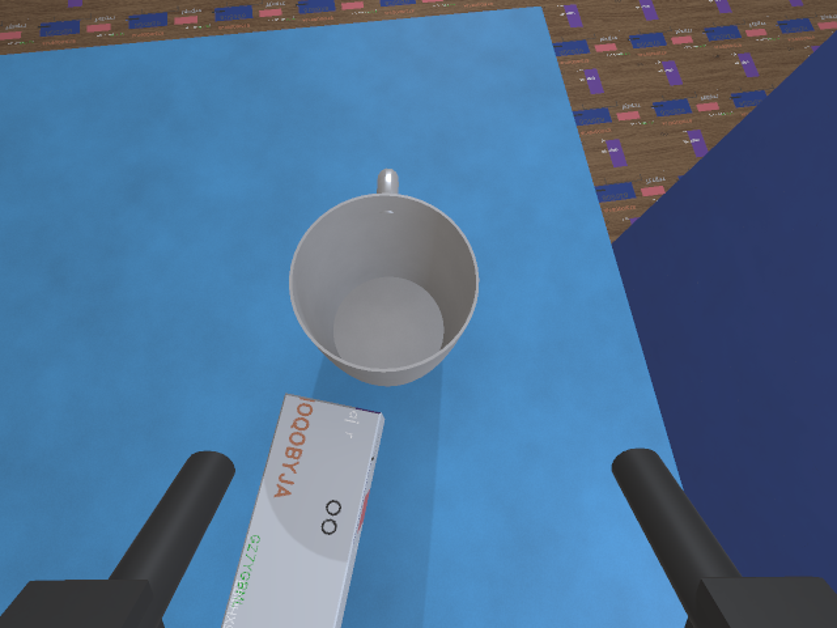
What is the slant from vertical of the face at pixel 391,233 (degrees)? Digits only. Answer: 2
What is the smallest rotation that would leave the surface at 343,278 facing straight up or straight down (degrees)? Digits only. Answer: 84
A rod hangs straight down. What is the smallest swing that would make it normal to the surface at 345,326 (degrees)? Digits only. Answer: 0
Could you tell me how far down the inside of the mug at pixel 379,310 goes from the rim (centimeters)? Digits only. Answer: 8.4
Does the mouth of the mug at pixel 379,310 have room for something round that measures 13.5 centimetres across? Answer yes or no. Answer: No
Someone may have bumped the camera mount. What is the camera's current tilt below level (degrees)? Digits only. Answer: 74
